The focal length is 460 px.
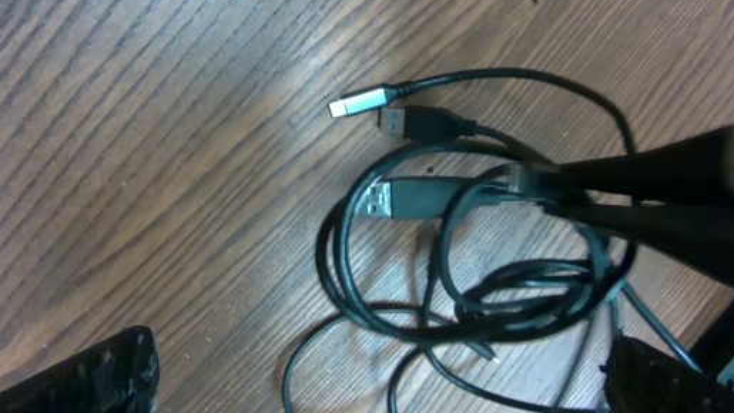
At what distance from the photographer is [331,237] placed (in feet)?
0.81

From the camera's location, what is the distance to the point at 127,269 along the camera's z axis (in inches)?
8.75

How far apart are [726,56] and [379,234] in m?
0.26

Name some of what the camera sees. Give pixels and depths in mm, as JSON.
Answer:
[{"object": "silver-tipped plug", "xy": [354, 107], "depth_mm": 232}, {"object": "black plug", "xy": [414, 120], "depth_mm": 240}]

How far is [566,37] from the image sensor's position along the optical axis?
0.26m

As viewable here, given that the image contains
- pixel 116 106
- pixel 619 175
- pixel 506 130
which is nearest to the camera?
pixel 619 175

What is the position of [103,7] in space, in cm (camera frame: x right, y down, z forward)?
(-10.9, -8.2, 19.2)

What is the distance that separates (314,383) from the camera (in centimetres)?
26.7

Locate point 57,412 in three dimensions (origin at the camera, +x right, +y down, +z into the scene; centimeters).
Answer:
(-4.5, 3.0, 7.0)

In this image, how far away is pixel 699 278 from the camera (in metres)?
0.34

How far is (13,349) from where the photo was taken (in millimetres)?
218

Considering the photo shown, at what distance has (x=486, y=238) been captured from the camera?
27.5 centimetres

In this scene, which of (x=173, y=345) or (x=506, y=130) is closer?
(x=173, y=345)

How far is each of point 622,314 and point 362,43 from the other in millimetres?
263

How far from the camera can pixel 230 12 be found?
0.21 metres

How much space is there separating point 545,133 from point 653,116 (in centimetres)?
8.4

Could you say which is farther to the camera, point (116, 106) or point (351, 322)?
point (351, 322)

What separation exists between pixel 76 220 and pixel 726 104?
396 mm
